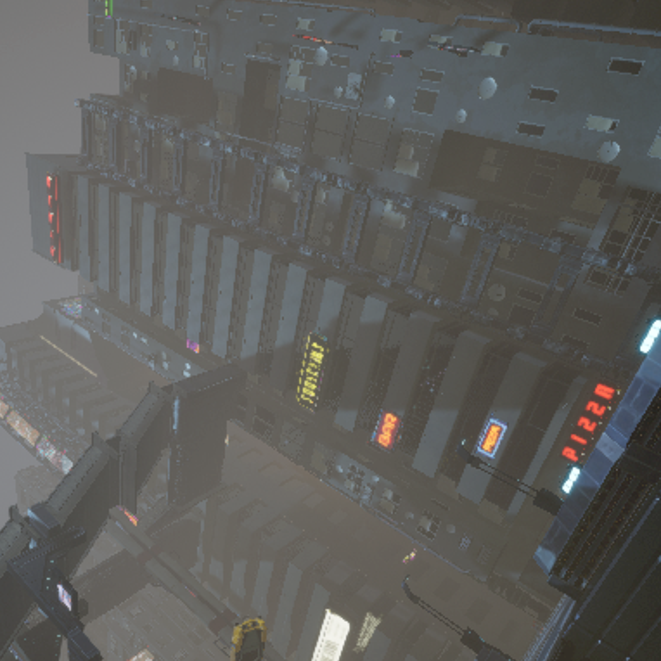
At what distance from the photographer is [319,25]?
35549mm

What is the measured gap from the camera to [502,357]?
1176 inches

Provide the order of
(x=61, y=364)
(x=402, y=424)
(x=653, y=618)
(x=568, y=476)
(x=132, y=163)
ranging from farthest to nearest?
1. (x=61, y=364)
2. (x=132, y=163)
3. (x=402, y=424)
4. (x=568, y=476)
5. (x=653, y=618)

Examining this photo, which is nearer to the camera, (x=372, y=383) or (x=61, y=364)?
(x=372, y=383)

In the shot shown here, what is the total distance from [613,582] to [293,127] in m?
31.4

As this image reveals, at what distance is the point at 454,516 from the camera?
3509 centimetres

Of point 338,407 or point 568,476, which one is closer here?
point 568,476

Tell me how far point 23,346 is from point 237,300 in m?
44.5

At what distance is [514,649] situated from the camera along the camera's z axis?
1677 inches

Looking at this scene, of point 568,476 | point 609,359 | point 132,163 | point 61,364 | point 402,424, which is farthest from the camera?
point 61,364

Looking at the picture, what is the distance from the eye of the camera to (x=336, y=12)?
114ft

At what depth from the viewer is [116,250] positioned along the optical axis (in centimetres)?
4767

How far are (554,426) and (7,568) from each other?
26781 mm

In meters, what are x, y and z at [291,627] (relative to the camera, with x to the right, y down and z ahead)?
(-3.58, 27.32, 47.39)

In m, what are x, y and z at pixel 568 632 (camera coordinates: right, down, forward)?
(8.68, 11.11, 19.79)

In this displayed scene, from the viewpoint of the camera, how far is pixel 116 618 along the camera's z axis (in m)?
68.6

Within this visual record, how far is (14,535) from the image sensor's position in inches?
947

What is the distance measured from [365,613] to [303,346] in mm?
23334

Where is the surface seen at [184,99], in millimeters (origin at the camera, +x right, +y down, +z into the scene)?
(-12006, -18175, 46805)

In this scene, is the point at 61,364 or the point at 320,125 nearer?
the point at 320,125

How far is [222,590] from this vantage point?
52.9 meters

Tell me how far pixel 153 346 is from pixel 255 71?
23703 mm

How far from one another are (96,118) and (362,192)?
29.5 meters
